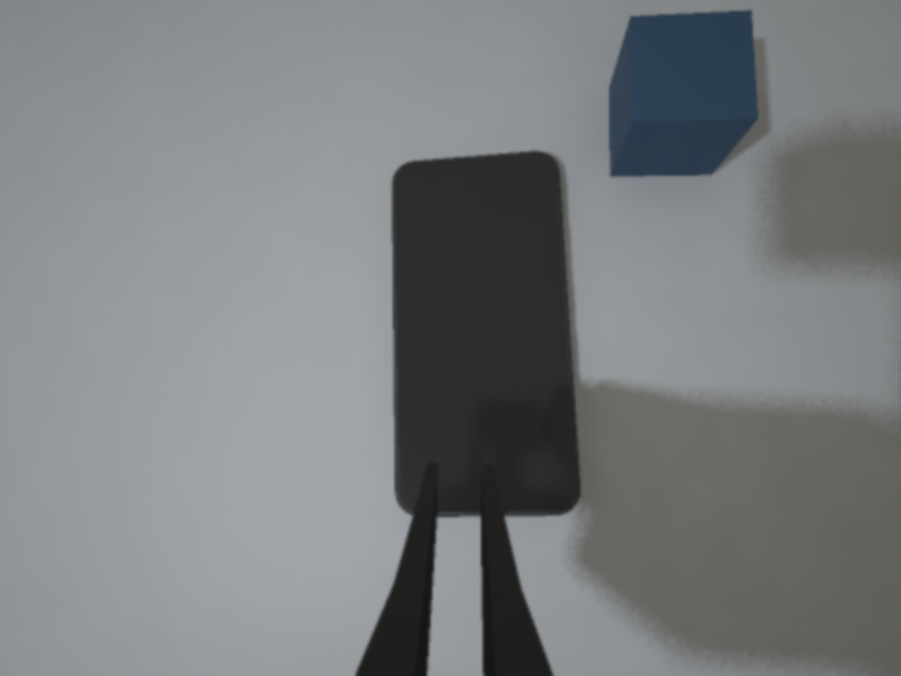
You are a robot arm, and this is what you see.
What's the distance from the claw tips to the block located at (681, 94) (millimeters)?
Around 152 millimeters to the block located at (681, 94).
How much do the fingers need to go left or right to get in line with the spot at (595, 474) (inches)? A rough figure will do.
2 inches to the right to line up with the spot at (595, 474).
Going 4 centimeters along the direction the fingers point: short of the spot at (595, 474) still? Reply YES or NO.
YES
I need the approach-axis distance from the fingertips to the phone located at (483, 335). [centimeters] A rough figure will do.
9 centimeters more.
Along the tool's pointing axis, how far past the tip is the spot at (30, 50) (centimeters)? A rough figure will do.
19 centimeters or so.
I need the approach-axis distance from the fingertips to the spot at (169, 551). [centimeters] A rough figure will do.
Approximately 5 centimeters.
